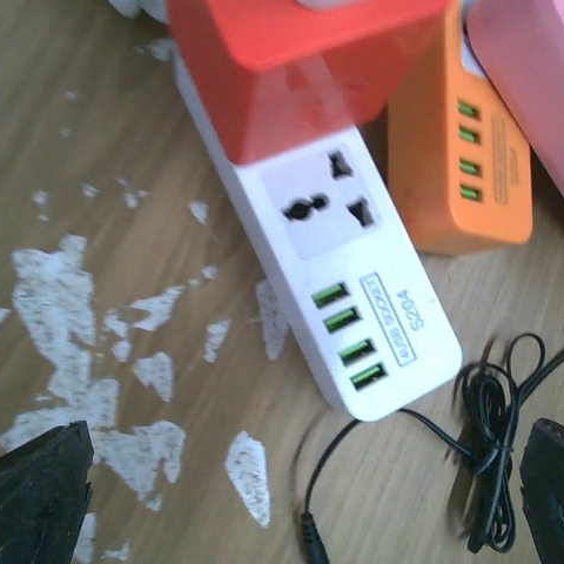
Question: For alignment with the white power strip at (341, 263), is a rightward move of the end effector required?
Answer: yes

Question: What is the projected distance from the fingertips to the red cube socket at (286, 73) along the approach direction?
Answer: 4.7 cm.

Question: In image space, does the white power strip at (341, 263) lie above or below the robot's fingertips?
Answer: In the photo, the white power strip at (341, 263) is above the robot's fingertips.

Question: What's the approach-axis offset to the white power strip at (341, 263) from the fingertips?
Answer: I'd say 7.8 cm.

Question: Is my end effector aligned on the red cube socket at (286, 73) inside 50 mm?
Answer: no

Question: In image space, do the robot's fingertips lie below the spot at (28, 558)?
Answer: No.

